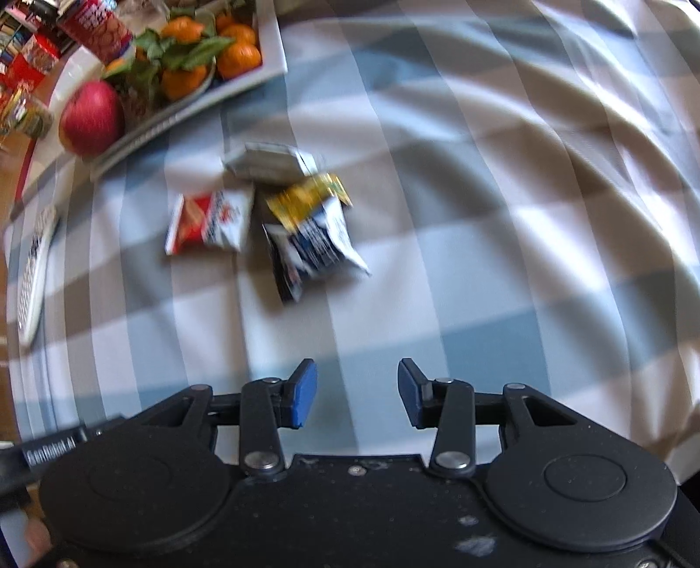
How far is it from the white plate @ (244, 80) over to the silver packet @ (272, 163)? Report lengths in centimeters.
10.6 centimeters.
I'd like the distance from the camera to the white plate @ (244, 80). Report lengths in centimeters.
22.3 centimeters.
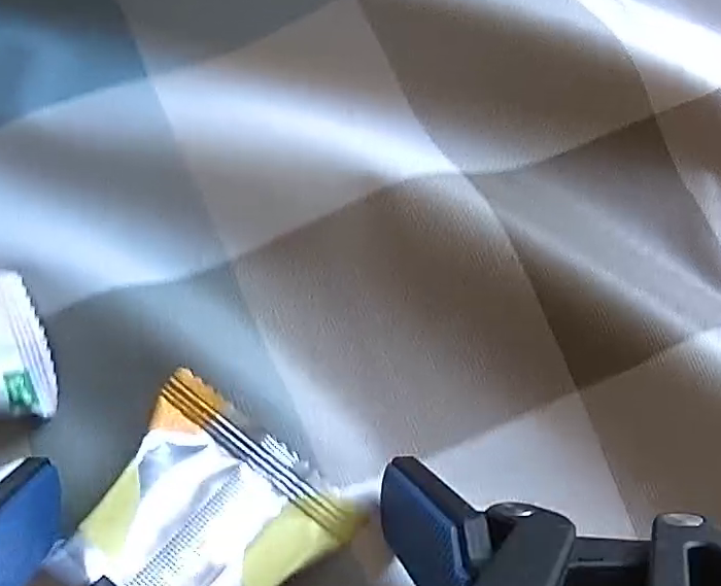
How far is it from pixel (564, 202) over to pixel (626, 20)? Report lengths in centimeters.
6.4 centimeters.
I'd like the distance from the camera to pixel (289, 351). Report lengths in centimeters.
17.6 centimeters.
